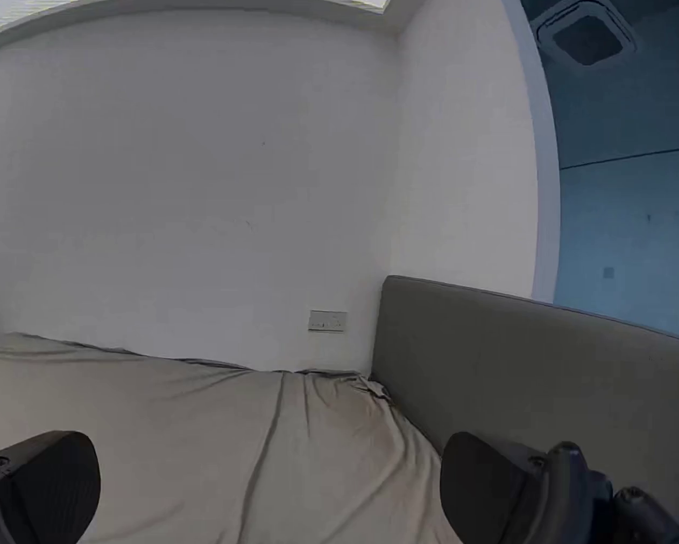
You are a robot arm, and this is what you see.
Work out how far the point at column 139, row 470 is from the camera's viewpoint.
In this image, the depth of the point at column 139, row 470 is roughly 0.507 m.
Is the camera more than 0.61 m away from the point at column 221, row 27? Answer yes or no.
Yes.
Depth reading at the point at column 385, row 542?
From where the picture was taken, the point at column 385, row 542 is about 0.467 m away.
